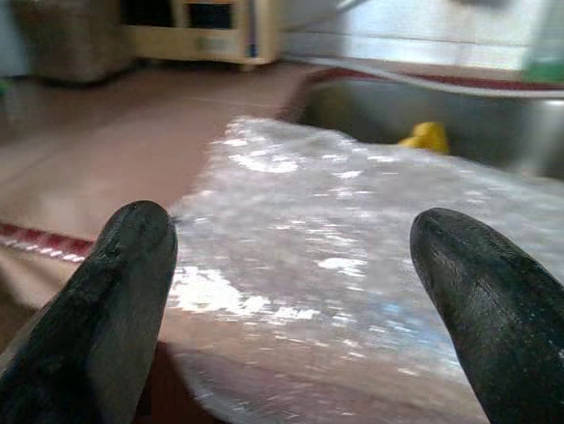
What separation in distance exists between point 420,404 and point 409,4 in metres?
0.604

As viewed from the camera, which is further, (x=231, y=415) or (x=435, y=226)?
(x=231, y=415)

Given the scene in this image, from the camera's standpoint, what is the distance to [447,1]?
1.955 ft

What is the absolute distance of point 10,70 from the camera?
0.543 m

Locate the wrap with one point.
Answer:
(333, 272)

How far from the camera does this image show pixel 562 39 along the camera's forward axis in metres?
0.536

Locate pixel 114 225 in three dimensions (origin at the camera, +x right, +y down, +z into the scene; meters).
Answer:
(-0.038, 0.003, 0.087)

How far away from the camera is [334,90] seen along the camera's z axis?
609mm

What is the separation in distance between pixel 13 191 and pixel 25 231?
6.2 cm

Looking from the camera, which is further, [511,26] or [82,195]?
[511,26]

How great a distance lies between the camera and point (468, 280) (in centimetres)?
7.8

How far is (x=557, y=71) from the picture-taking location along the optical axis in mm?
560

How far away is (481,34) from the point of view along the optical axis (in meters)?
0.609

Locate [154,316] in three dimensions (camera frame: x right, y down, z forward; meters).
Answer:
(-0.028, 0.023, 0.085)

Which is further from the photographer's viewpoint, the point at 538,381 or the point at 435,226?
the point at 435,226

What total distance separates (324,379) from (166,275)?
15.6 cm

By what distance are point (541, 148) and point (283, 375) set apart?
1.817 feet

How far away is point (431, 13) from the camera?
60.9cm
